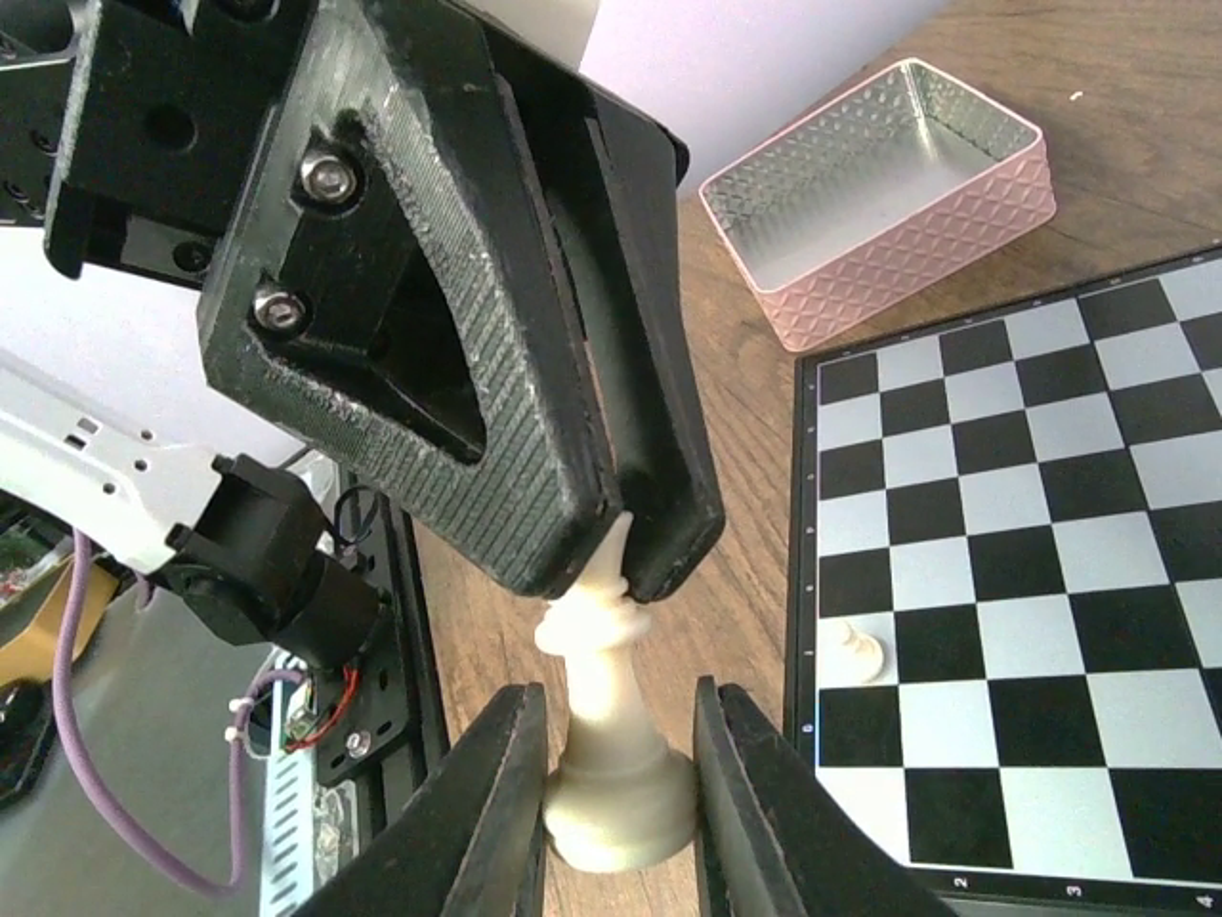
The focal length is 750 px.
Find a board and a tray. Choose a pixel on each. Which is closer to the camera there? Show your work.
Board: pixel (1007, 469), depth ≈ 32.0 cm
Tray: pixel (909, 176), depth ≈ 51.7 cm
Depths: 32.0 < 51.7
Closer to the camera: board
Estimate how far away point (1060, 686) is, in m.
0.258
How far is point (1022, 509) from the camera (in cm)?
30.5
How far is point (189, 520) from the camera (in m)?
0.384
